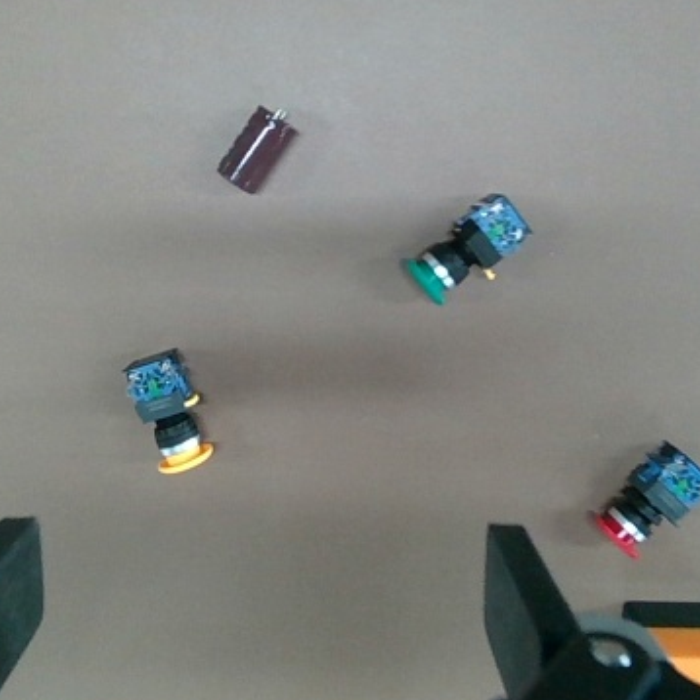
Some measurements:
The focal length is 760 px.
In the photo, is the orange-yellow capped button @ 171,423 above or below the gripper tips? above
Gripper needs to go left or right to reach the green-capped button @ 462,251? right
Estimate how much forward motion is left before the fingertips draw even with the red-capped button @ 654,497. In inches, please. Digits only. 13.2
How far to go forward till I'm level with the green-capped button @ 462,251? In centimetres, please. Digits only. 33.6
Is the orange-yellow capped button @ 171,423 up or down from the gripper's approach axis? down
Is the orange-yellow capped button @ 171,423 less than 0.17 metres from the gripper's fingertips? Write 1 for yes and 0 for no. 0
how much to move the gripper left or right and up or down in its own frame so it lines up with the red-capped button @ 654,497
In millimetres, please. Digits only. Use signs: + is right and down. (243, 141)
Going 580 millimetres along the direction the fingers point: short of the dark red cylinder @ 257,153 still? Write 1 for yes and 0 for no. 0
